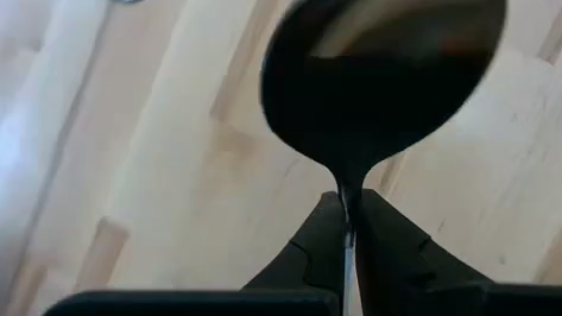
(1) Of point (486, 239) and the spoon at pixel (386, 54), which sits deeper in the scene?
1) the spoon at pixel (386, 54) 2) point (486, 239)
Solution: 2)
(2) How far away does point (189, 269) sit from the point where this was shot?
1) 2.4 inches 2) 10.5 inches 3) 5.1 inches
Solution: 2)
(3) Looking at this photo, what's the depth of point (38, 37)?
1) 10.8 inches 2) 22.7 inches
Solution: 1)
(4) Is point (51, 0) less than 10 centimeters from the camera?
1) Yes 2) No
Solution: 2)
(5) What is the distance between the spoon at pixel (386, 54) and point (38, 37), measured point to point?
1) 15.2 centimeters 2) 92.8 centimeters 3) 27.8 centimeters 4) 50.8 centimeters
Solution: 3)
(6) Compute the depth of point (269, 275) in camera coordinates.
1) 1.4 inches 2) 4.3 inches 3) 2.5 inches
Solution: 3)
